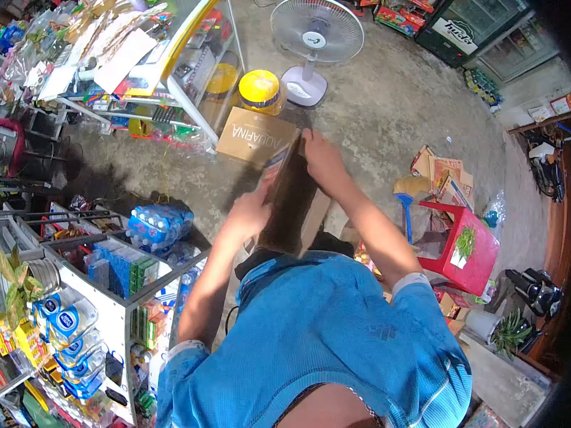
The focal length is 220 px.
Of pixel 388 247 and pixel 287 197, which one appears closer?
pixel 388 247

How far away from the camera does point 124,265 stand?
71.1cm

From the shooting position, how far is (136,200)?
1.312 meters

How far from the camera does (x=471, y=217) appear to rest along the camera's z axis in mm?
998

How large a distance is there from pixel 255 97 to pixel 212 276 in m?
1.011

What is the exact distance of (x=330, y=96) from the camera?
4.583ft

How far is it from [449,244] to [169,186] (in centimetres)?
182.4

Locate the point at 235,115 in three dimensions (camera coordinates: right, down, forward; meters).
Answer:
(-0.261, -0.536, 1.088)

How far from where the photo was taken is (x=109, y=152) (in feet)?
4.269

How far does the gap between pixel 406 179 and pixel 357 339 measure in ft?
4.944

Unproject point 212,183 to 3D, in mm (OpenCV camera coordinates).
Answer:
(-477, -201, 1376)

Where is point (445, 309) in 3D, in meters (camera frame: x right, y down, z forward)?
(1.234, 0.708, 1.223)

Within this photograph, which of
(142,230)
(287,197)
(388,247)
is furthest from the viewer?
(142,230)

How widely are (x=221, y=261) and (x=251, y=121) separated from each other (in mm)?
949

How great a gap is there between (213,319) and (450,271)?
1294mm

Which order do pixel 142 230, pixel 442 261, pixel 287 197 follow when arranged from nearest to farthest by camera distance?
1. pixel 287 197
2. pixel 142 230
3. pixel 442 261

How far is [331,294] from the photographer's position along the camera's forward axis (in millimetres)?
335

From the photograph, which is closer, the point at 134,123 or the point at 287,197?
the point at 287,197

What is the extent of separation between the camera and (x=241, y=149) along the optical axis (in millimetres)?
1086

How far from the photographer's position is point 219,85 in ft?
2.820

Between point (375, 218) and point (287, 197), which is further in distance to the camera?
point (287, 197)

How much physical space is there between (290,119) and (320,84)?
33.6cm

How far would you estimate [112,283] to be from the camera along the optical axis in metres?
0.709
